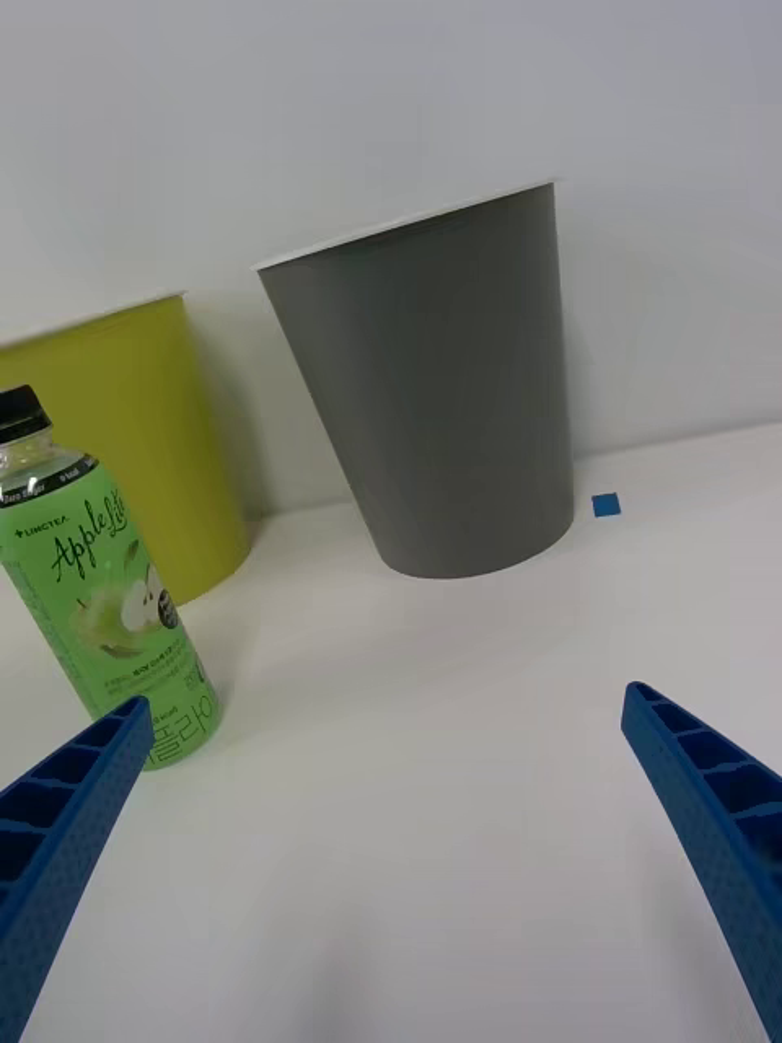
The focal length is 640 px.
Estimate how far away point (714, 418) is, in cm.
54.9
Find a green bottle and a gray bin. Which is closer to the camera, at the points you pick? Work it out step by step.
Green bottle: at (64, 533), depth ≈ 28.9 cm
Gray bin: at (440, 382), depth ≈ 38.1 cm
Compare the depths: 28.9 < 38.1
Answer: green bottle
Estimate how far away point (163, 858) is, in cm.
29.0
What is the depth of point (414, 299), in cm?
35.6
